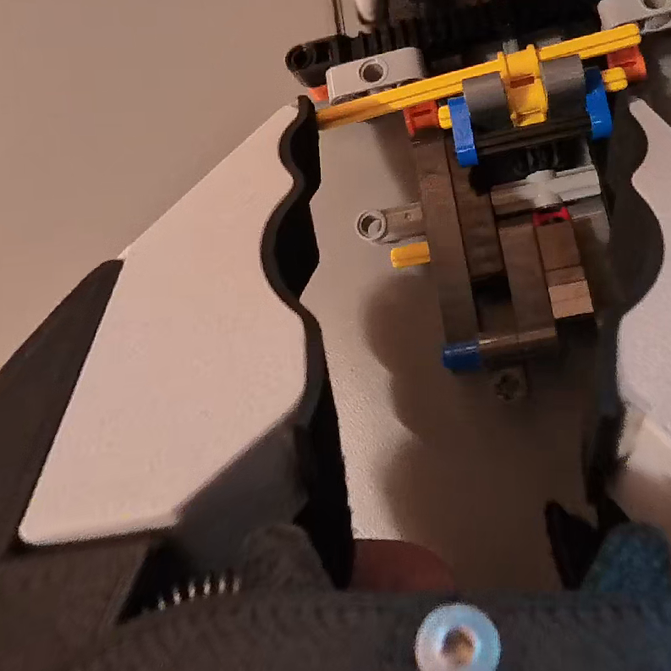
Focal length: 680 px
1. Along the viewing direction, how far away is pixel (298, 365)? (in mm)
81
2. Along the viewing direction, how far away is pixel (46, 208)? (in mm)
196
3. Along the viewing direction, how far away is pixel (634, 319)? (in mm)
78
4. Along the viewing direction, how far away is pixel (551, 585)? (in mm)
150
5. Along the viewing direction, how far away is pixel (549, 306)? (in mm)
134
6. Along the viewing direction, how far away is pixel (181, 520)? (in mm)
71
